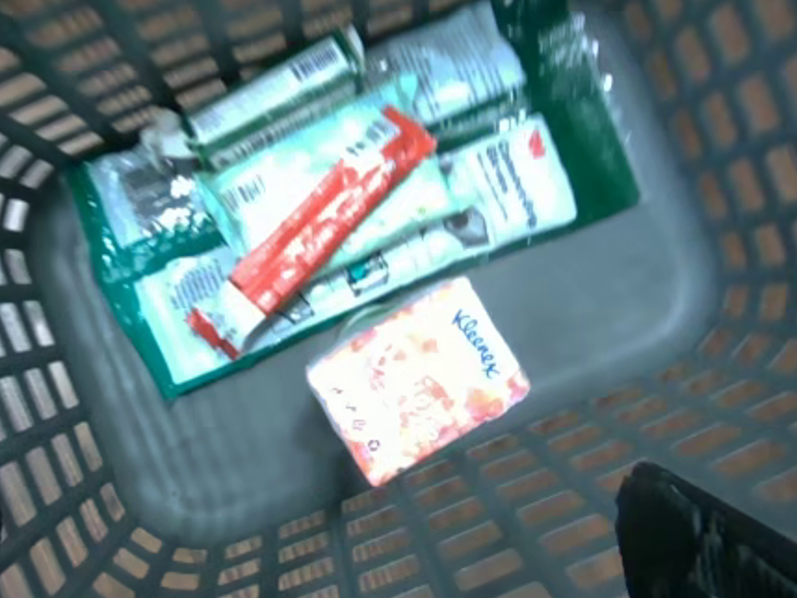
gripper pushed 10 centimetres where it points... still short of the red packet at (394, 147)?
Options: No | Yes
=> Yes
